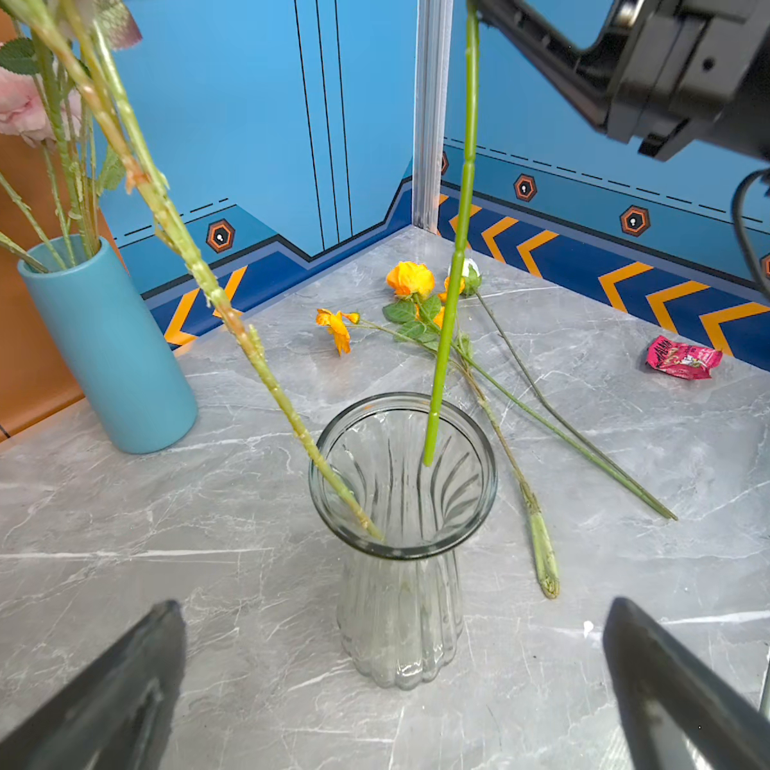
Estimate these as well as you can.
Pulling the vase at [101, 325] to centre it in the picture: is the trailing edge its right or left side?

Left

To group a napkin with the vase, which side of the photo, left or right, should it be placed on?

Left

